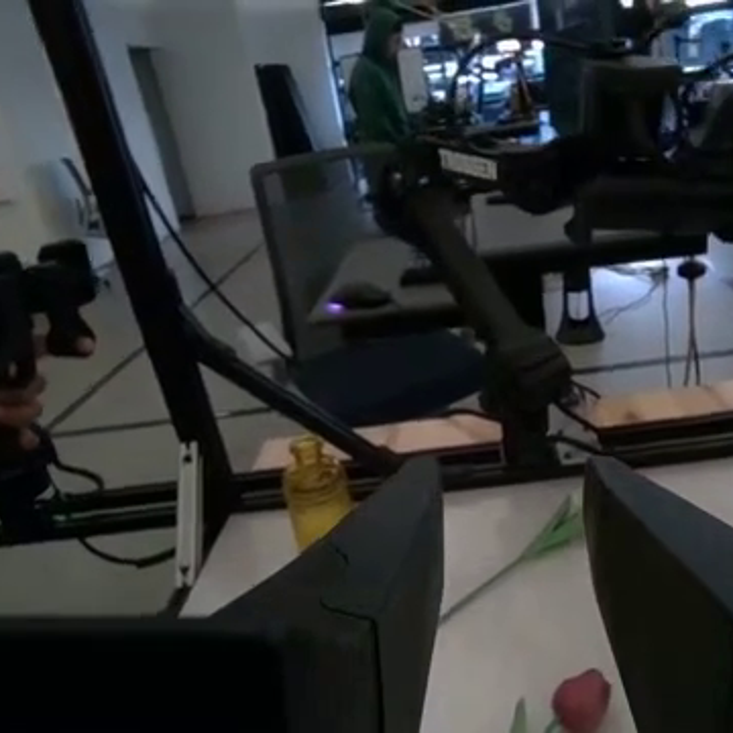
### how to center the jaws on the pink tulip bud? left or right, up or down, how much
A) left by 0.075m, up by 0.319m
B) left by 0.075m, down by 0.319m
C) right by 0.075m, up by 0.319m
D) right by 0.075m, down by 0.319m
D)

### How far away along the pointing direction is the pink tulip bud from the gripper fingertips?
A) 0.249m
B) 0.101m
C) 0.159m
A)

